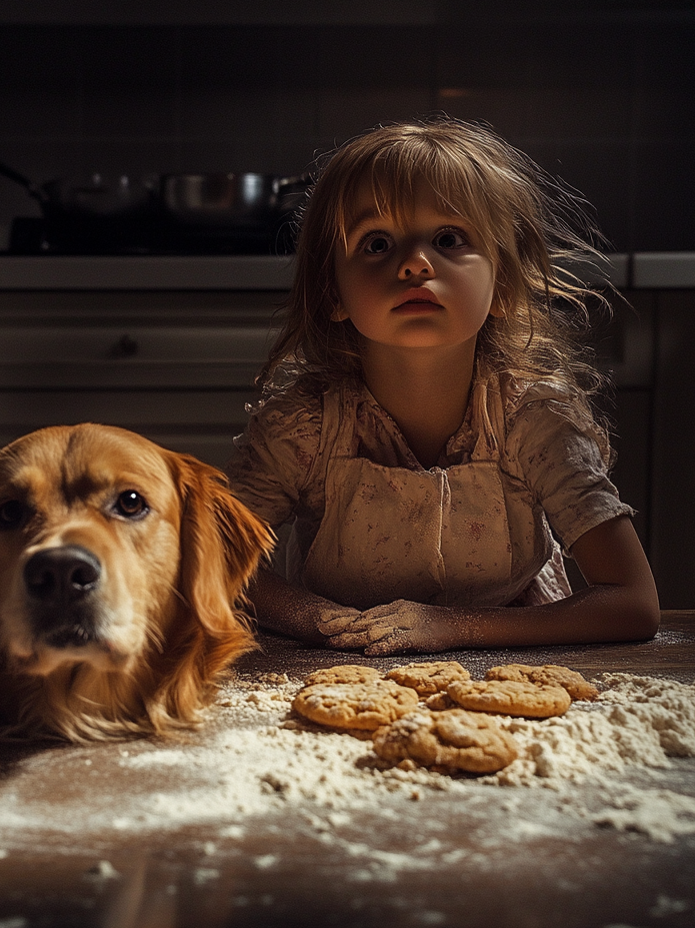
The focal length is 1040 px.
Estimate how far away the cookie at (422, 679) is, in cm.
84.6
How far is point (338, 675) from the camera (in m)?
0.836
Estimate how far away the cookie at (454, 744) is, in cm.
67.8
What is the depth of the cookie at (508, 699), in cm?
77.5
